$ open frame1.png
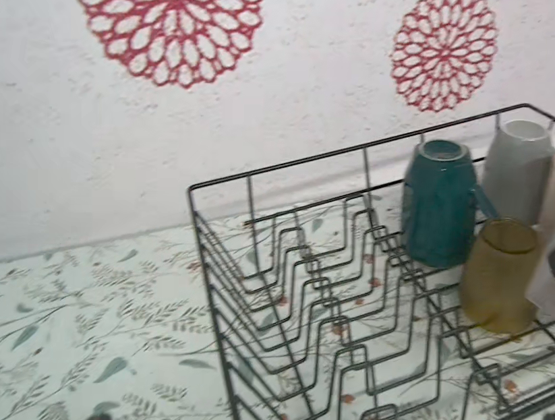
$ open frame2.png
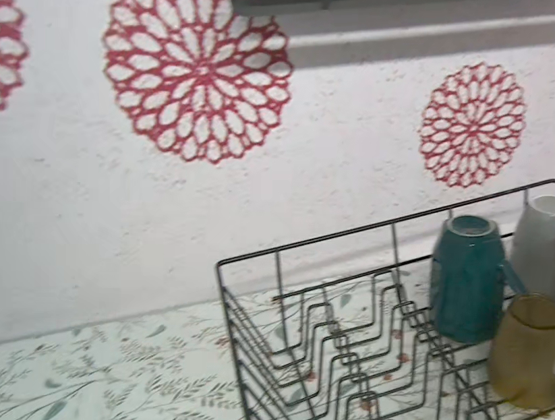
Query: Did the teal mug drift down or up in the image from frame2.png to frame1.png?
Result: up
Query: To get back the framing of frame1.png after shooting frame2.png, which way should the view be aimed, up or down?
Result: down
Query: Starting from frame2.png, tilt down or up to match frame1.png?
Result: down
